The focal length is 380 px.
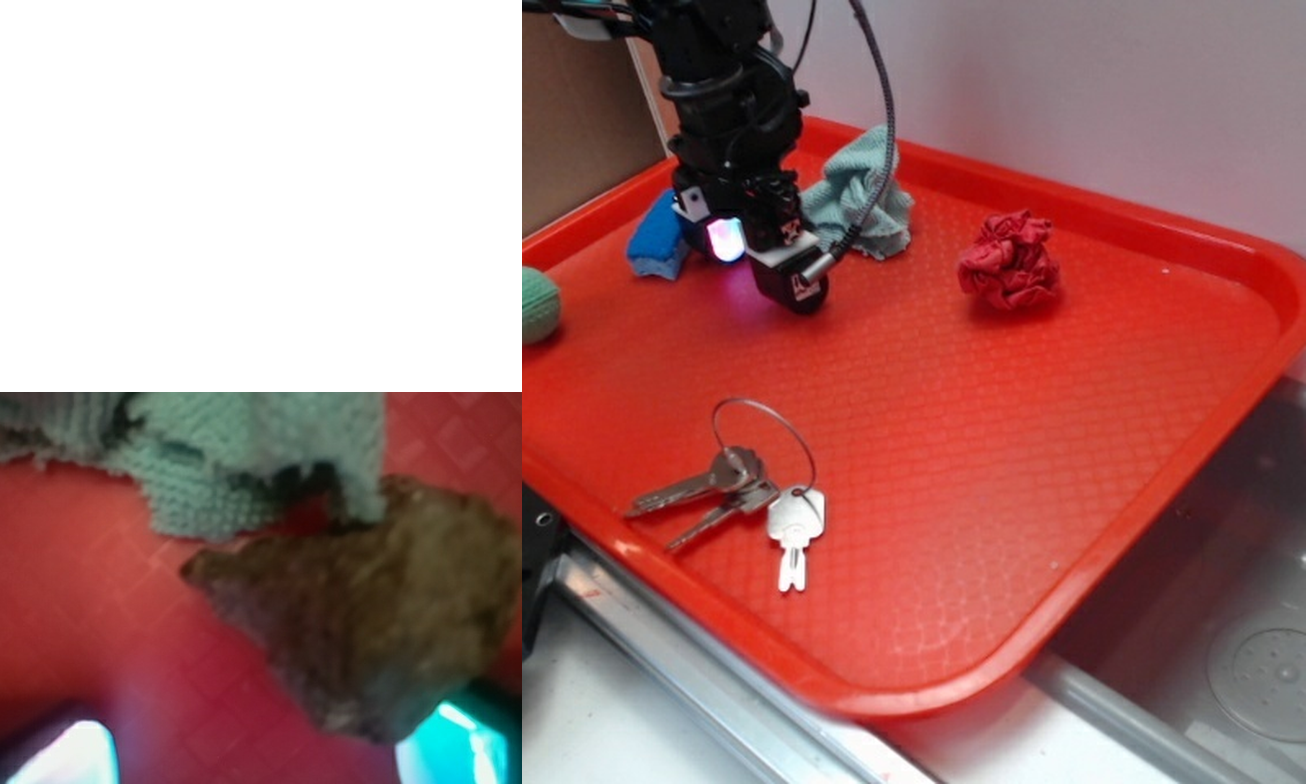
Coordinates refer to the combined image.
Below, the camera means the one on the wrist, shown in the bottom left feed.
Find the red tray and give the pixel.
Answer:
(41, 603)

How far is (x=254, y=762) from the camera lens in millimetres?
68

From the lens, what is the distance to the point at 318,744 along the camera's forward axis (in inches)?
2.70

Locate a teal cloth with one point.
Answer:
(192, 408)

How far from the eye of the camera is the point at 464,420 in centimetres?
6.8

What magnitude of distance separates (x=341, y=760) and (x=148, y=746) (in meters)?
0.035

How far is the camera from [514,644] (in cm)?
6.9

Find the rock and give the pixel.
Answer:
(375,616)

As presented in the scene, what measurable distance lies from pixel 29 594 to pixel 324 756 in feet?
0.197

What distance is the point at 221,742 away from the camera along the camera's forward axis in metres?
0.067

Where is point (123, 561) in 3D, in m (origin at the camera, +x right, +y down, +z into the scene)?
(-0.024, -0.005, 0.066)

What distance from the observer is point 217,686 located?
67 mm

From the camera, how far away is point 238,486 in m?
0.059

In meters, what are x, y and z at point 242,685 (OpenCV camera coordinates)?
(-0.003, 0.017, 0.067)

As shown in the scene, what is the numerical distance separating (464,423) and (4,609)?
89mm

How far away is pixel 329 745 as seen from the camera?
0.069m

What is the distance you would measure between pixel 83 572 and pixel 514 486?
0.080 metres
